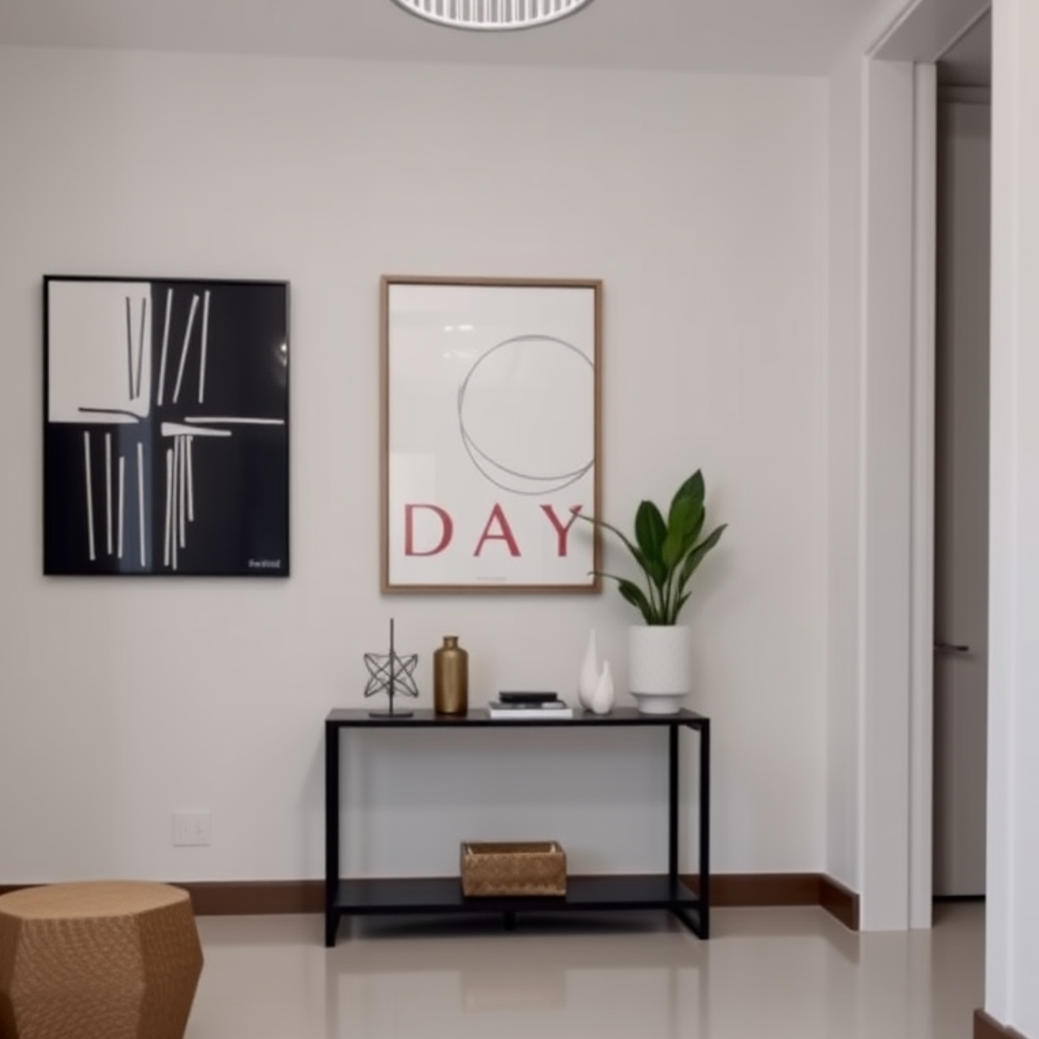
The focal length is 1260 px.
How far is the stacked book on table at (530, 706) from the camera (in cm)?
375.8
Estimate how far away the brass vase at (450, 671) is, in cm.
376.0
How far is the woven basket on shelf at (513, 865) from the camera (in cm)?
374.8
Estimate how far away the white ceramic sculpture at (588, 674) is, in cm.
379.4
